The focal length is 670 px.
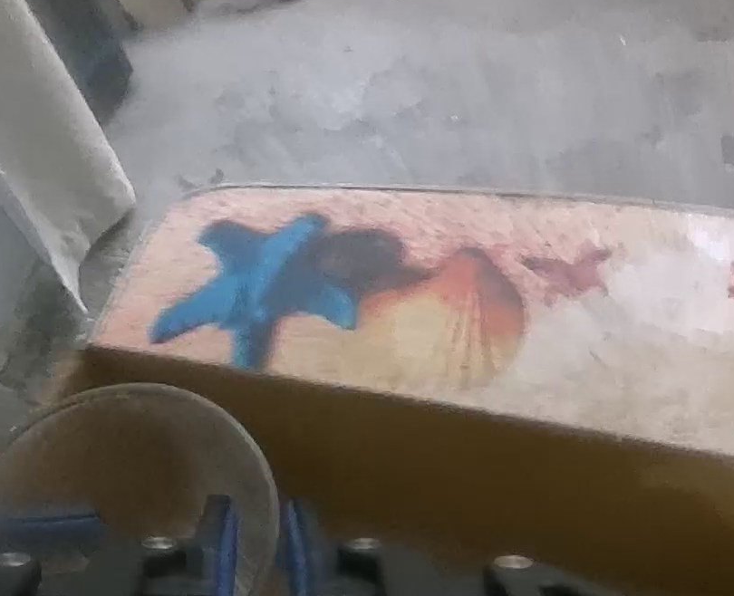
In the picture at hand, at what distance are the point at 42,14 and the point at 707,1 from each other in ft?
4.660

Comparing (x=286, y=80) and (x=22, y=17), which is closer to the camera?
(x=22, y=17)

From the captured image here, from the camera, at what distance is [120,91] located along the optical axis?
143.7 centimetres

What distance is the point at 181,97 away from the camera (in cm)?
143.5

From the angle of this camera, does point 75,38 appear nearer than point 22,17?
No

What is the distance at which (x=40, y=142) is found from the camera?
95.0 centimetres

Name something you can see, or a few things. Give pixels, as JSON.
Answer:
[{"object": "glass", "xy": [137, 452]}, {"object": "box", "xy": [517, 488]}]

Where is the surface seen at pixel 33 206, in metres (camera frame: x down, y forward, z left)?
(-0.154, 0.971, 0.521)

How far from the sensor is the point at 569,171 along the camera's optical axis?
107.6 cm

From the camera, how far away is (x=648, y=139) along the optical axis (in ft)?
3.563

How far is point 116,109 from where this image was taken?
1442 mm

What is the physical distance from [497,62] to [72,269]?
89.5cm

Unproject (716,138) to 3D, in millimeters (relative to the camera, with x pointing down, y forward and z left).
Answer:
(-287, 1058, -622)

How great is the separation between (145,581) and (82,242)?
1.133m

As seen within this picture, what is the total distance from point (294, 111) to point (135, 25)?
717 mm

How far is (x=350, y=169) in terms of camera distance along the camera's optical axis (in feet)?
3.865

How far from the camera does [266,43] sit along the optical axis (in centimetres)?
148.8
